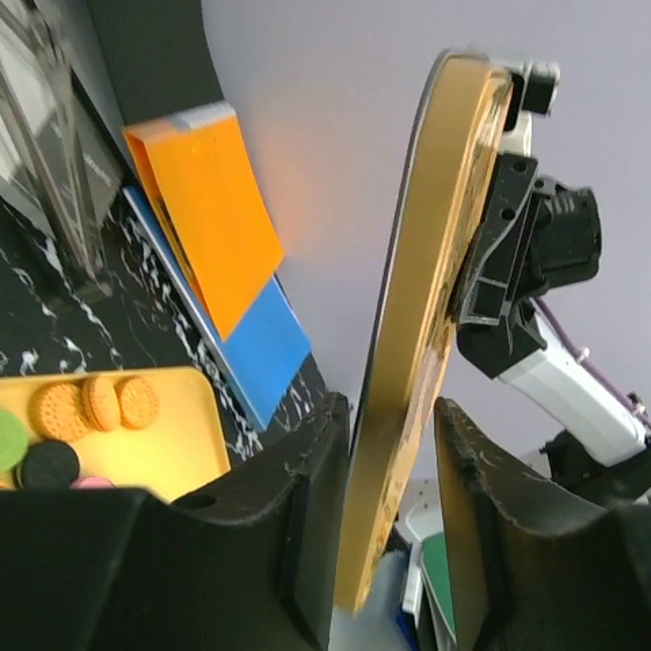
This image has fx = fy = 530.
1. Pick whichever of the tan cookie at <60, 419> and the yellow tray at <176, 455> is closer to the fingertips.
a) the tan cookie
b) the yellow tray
a)
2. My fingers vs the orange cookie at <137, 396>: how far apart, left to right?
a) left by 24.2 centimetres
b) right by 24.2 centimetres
a)
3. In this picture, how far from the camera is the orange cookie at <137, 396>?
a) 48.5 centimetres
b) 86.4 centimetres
a)
